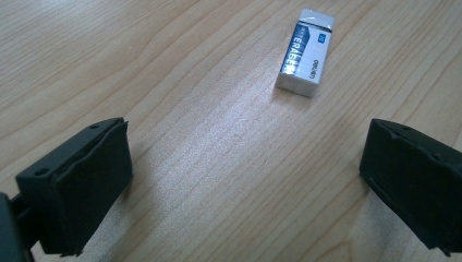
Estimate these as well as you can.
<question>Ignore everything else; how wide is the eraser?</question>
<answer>approximately 17mm</answer>
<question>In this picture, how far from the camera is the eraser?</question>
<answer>approximately 106mm</answer>
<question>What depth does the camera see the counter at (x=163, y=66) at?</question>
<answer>approximately 116mm</answer>
